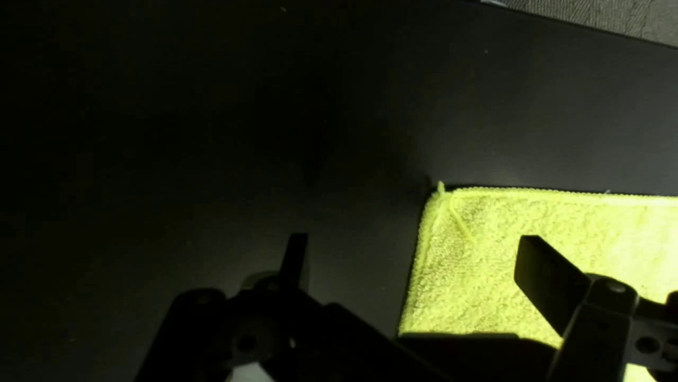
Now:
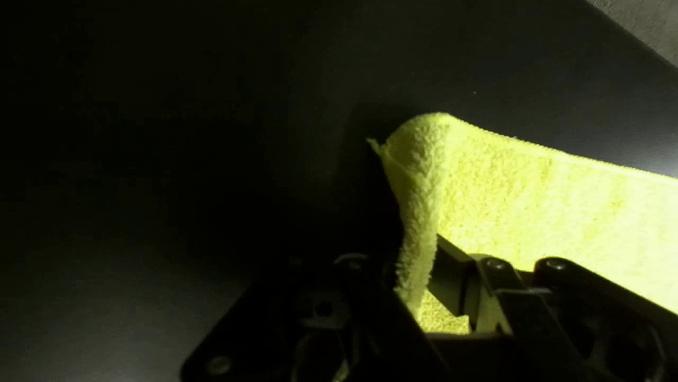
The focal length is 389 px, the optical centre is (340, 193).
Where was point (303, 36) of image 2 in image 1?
[347, 147]
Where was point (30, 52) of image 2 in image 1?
[183, 203]
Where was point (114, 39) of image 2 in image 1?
[226, 183]
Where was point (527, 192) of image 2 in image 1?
[564, 224]
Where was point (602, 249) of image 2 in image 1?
[656, 258]
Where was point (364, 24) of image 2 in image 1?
[393, 125]
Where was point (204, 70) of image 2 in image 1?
[283, 188]
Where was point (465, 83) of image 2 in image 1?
[490, 147]
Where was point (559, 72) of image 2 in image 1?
[587, 113]
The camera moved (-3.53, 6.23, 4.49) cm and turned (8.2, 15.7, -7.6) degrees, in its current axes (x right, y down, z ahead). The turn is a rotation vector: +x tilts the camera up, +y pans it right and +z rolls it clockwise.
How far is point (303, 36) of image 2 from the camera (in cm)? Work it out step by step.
Same point in image 1: (347, 147)
Lens distortion: small
Without the rotation = (347, 147) rotated by (-8.2, -15.7, 7.6) degrees = (241, 197)
Parallax in y = 197 - 36 = 161 px
Pixels from centre = 197 - 193 = 4 px
Depth = (focal length × move down - pixels from centre × move ahead) / parallax = (389 × 6.23 - 4 × 4.49) / 161 = (2423.47 - 17.96) / 161 = 2405.51 / 161 = 14.9 cm
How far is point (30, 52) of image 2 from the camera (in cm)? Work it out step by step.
Same point in image 1: (183, 203)
Lens distortion: small
Without the rotation = (183, 203) rotated by (-8.2, -15.7, 7.6) degrees = (33, 233)
Parallax in y = 233 - 52 = 181 px
Pixels from centre = 233 - 193 = 40 px
Depth = (focal length × move down - pixels from centre × move ahead) / parallax = (389 × 6.23 - 40 × 4.49) / 181 = (2423.47 - 179.6) / 181 = 2243.87 / 181 = 12.4 cm
